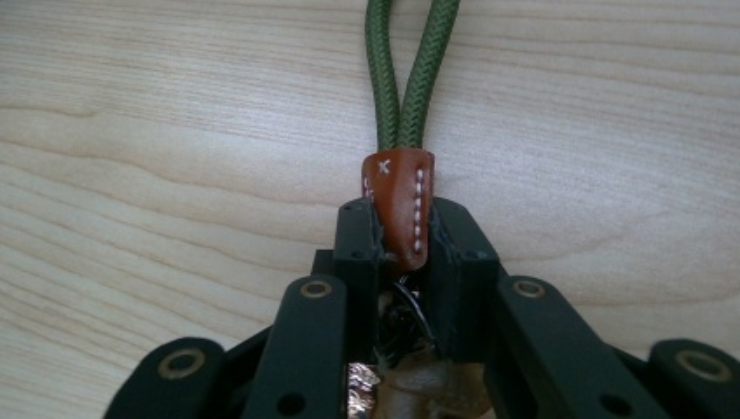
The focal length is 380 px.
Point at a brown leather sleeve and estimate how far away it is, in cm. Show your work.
Position in the image: (397, 170)
Edges: (397, 149), (397, 271)
Apparent size = 271 - 149 = 122 px
Real size ≈ 2.8 cm
Depth = focal length * real size / apparent size = 380 * 2.8 / 122 = 8.7 cm
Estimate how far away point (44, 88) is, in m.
0.146
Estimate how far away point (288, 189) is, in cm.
12.2
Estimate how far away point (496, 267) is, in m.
0.073
